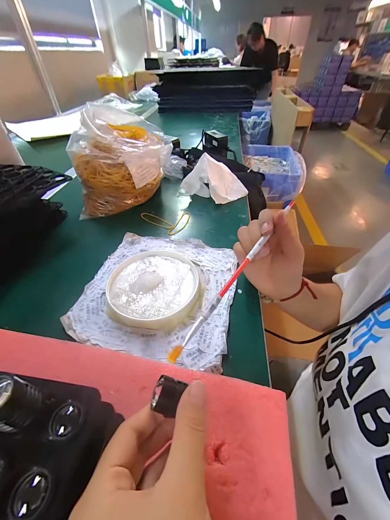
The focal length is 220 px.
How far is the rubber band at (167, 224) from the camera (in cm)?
43.7
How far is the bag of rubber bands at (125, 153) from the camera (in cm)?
44.0
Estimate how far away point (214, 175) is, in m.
0.432
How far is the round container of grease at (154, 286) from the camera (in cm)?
29.7
